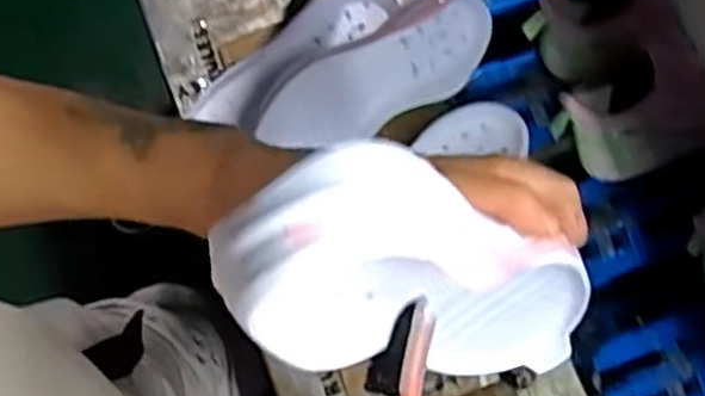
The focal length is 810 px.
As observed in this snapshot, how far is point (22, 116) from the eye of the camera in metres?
0.38

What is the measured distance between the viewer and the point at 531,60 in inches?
30.99

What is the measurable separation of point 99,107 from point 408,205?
204 millimetres

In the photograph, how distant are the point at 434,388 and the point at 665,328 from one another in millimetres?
220

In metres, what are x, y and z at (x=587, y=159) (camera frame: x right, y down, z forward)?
(0.214, -0.035, 0.734)

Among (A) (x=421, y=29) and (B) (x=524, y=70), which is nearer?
(A) (x=421, y=29)

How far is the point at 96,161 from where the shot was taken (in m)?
0.37

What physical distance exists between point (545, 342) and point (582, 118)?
0.35 meters

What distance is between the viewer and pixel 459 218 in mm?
272

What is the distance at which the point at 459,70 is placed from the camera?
69.1 cm

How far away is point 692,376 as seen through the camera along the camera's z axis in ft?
2.27

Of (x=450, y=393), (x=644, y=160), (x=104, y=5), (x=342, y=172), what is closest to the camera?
(x=342, y=172)

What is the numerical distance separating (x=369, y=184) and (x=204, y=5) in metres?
0.54

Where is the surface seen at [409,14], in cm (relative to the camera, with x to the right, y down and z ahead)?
(4.6, -14.7, 65.1)

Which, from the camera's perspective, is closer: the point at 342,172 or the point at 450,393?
the point at 342,172

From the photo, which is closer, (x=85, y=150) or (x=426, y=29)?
(x=85, y=150)

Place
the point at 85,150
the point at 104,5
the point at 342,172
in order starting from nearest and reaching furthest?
the point at 342,172
the point at 85,150
the point at 104,5

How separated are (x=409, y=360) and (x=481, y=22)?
44.3 centimetres

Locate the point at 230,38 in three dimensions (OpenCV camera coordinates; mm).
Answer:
(-110, -144, 733)

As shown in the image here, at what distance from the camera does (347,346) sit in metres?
0.30

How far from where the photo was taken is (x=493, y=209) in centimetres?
31.5

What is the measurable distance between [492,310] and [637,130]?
0.38 m

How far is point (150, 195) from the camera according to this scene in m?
0.38
